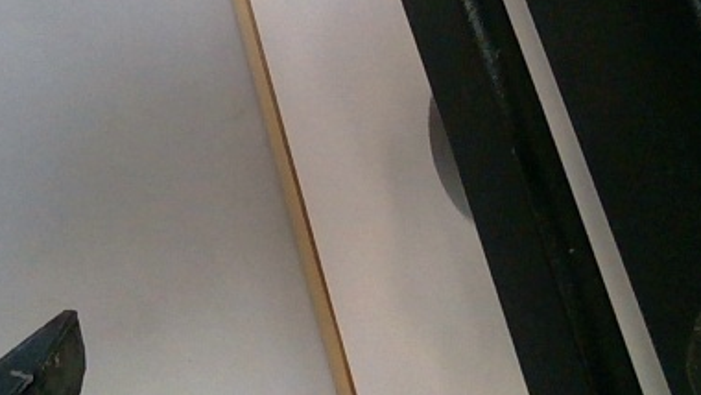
**Gripper aimed at the handle located at column 499, row 179, within 2in? Return JSON.**
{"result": true}

